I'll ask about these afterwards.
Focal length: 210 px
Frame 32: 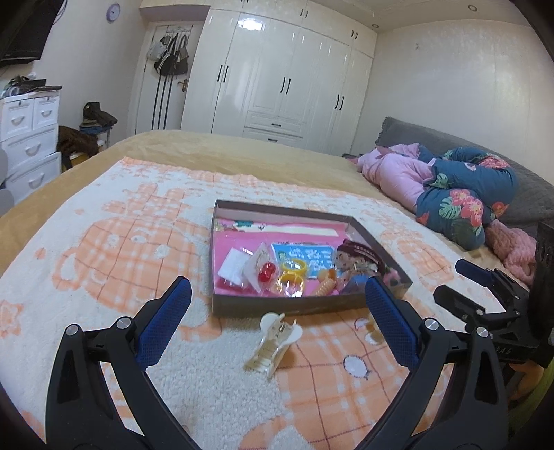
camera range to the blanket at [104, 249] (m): 0.23
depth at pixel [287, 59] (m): 2.12
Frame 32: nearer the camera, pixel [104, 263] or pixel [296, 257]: pixel [104, 263]
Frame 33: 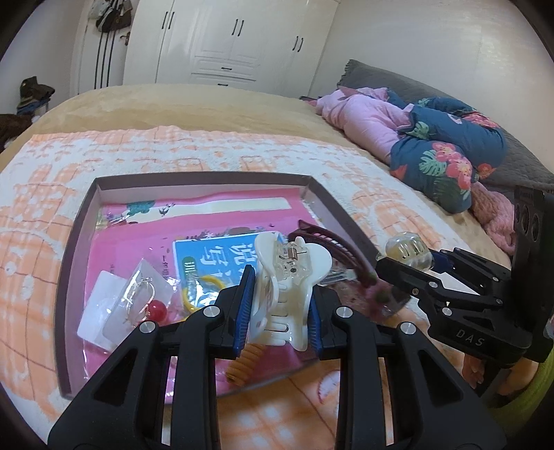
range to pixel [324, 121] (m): 1.07
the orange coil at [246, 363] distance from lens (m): 0.12
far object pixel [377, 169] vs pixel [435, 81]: pixel [435, 81]
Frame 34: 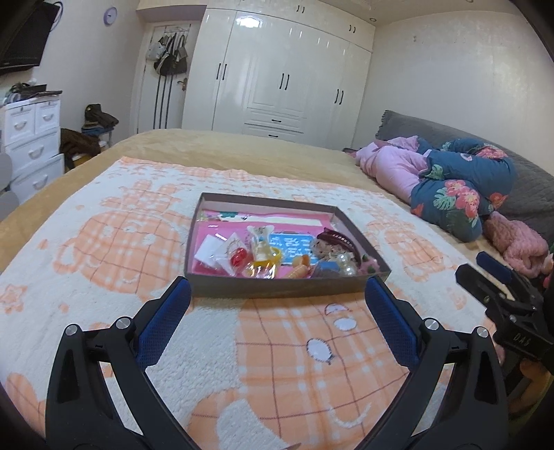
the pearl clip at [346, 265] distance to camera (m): 0.29
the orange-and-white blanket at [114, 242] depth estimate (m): 0.26
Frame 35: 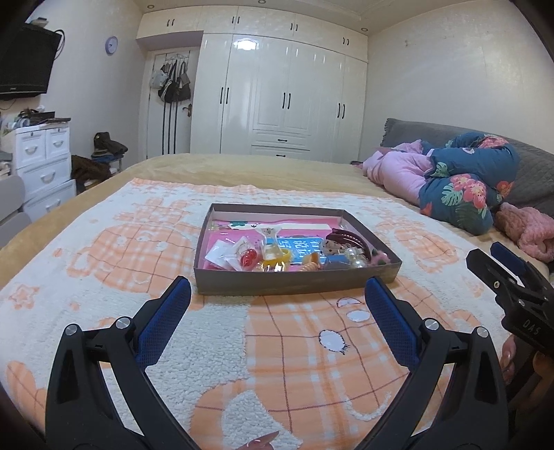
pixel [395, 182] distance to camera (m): 0.90
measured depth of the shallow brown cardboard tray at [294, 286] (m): 0.26
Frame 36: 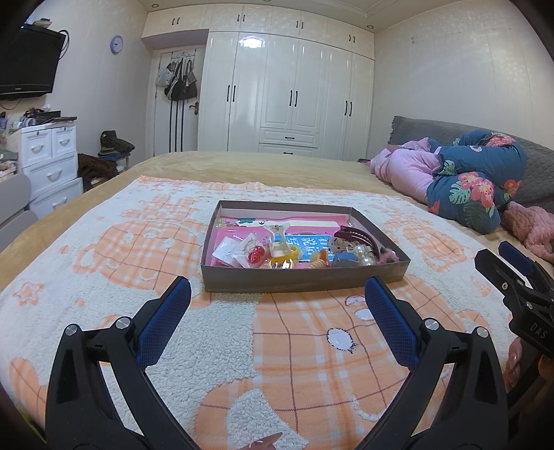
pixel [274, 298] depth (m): 0.25
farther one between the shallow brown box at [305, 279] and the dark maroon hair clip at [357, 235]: dark maroon hair clip
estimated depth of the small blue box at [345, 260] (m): 0.26
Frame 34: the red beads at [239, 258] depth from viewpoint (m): 0.29
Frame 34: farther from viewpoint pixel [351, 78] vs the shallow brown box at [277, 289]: pixel [351, 78]
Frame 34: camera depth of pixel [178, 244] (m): 0.30
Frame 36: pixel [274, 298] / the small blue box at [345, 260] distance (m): 0.10
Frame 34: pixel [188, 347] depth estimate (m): 0.17
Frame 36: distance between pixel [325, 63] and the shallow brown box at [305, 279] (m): 3.05
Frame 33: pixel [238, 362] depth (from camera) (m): 0.12
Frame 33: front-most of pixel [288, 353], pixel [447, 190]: pixel [288, 353]
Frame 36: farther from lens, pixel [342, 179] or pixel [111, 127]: pixel [111, 127]
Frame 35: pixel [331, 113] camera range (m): 2.61
